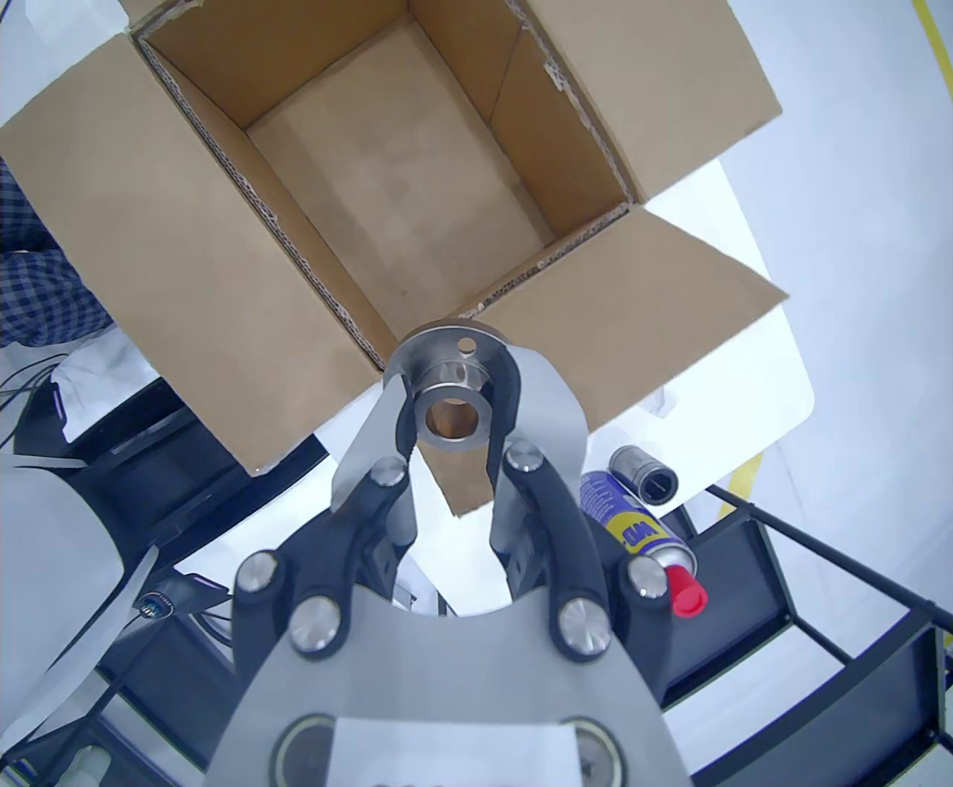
Moving the grey metal cylinder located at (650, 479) horizontally to reach the small metal flanged bushing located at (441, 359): right or left?
(1) left
(2) right
=> (1)
Would carrying the small metal flanged bushing to the grey metal cylinder move it farther from the camera or closer to the camera?
(1) closer
(2) farther
=> (2)
If the grey metal cylinder were slid to the small metal flanged bushing, which way would it move in the image, down or up?
(1) up
(2) down
=> (1)
Fingers open to 2 cm. Is the grey metal cylinder too wide for them?
(1) No
(2) Yes
=> (2)
